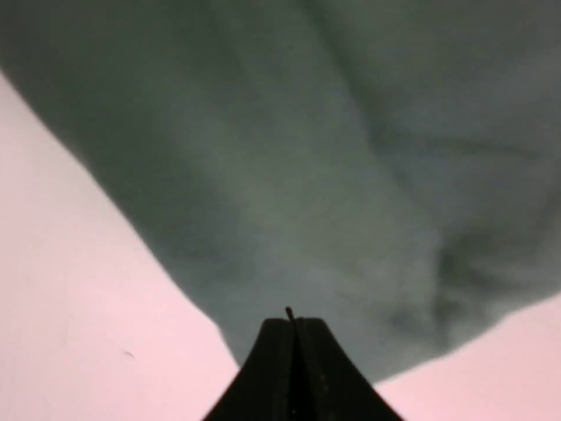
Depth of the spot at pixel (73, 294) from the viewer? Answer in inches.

9.0 inches

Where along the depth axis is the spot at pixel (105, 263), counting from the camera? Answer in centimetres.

22.1 centimetres

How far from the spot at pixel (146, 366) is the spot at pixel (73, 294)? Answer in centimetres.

4.5 centimetres

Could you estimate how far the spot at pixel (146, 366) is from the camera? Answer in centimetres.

22.4 centimetres

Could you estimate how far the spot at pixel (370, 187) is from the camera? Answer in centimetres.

17.2 centimetres

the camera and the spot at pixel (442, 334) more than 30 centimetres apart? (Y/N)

N

